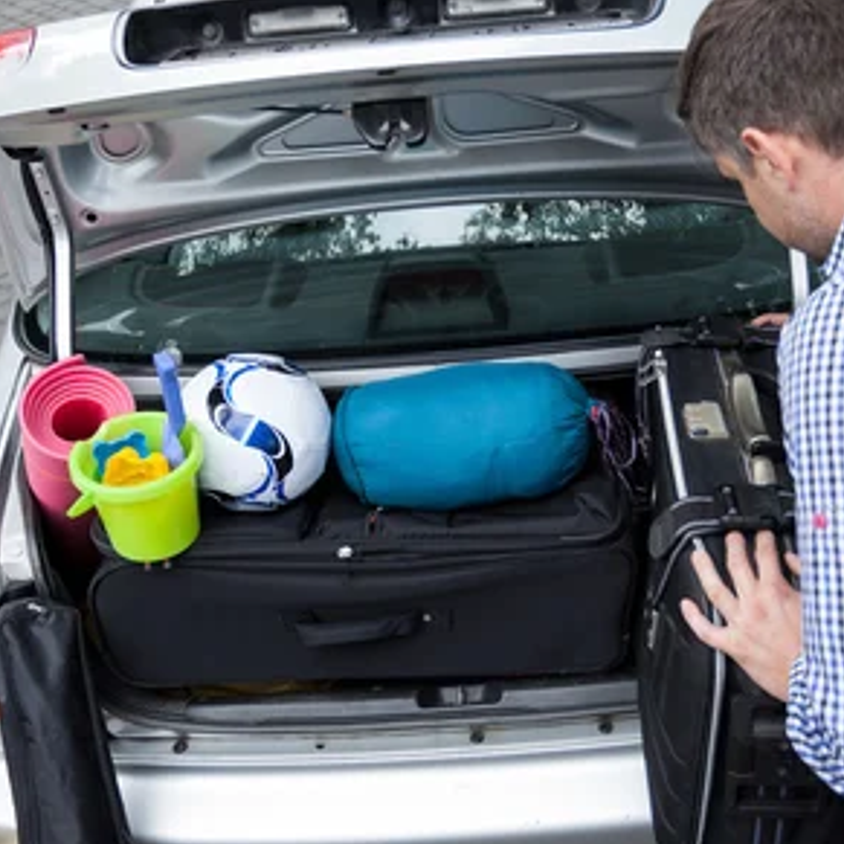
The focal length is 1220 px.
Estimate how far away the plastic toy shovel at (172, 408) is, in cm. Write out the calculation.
Edge pixels: (165, 348), (177, 468)
Actual size ≈ 20.8 cm
Apparent size = √((177 − 165)² + (468 − 348)²) = 121 px
Distance from the camera = focal length × actual size / apparent size = 1220 × 20.8 / 121 = 209.7 cm
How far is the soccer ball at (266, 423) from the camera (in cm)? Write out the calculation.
Edge pixels: (256, 353), (256, 512)
Actual size ≈ 28.3 cm
Apparent size = 512 − 353 = 159 px
Distance from the camera = focal length × actual size / apparent size = 1220 × 28.3 / 159 = 217.1 cm
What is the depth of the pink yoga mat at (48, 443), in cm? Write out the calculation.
Edge pixels: (118, 376), (61, 545)
Actual size ≈ 33.5 cm
Apparent size = √((118 − 61)² + (545 − 376)²) = 178 px
Distance from the camera = focal length × actual size / apparent size = 1220 × 33.5 / 178 = 229.6 cm
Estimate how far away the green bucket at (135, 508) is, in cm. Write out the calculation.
Edge pixels: (134, 412), (134, 563)
Actual size ≈ 25.1 cm
Apparent size = 563 − 412 = 151 px
Distance from the camera = focal length × actual size / apparent size = 1220 × 25.1 / 151 = 202.8 cm
